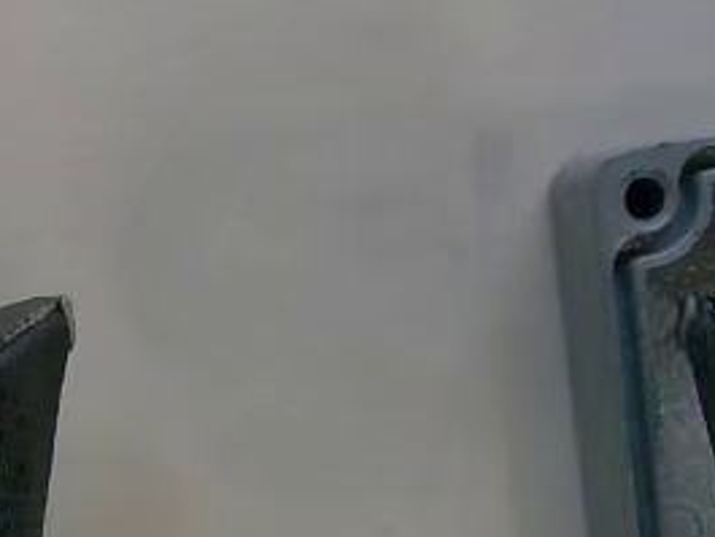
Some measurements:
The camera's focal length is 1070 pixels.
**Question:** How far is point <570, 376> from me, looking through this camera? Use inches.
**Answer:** 4.9

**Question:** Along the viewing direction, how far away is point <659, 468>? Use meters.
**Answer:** 0.121

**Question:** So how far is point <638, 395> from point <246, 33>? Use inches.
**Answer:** 2.3

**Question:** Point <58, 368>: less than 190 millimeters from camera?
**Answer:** Yes

